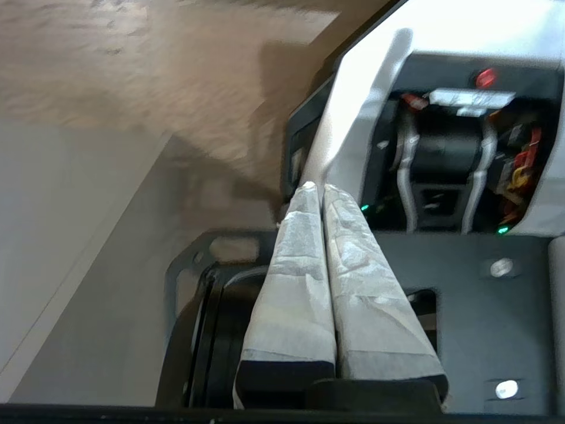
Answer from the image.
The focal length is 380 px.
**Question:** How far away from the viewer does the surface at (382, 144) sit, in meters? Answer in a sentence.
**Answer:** From the lens, the surface at (382, 144) is about 0.688 m away.

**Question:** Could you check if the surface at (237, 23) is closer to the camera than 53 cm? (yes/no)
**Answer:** No.

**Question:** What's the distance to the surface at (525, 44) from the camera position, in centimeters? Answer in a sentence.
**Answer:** The z-distance from the camera to the surface at (525, 44) is 56.4 cm.

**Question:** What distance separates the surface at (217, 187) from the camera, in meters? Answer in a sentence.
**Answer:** The surface at (217, 187) has a depth from the camera of 0.915 m.

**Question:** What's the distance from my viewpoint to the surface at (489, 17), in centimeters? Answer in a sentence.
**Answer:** From the viewpoint of this photo, the surface at (489, 17) is 54.3 cm away.

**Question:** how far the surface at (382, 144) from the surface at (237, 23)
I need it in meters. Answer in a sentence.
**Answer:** The surface at (382, 144) and the surface at (237, 23) sit about 0.371 m from each other.

